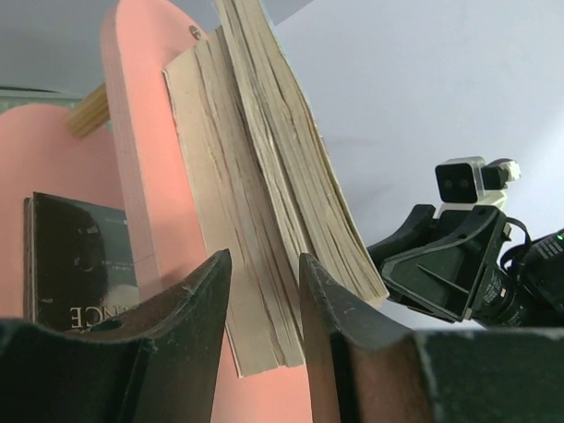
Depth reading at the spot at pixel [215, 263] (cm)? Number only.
12.3
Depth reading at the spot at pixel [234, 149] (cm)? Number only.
20.1
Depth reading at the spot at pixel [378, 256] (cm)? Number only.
31.3
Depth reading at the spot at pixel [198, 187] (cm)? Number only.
21.0
